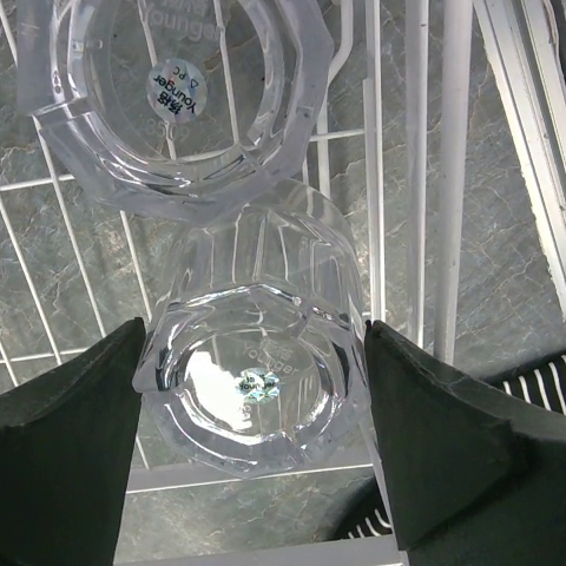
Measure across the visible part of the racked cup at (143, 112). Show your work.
Physical size ~ 6.4 cm
Endpoints: (24, 112), (317, 112)
Size in the image = 317 - 24 = 293 px
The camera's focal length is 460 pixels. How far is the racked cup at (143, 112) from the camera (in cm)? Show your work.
Distance from the camera = focal length * physical size / size in the image = 460 * 6.4 / 293 = 10.0 cm
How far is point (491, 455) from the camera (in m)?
0.07
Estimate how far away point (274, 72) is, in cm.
9.6
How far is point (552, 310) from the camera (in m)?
0.27
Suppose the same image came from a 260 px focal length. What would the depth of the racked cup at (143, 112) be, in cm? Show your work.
Distance from the camera = focal length * physical size / size in the image = 260 * 6.4 / 293 = 5.7 cm
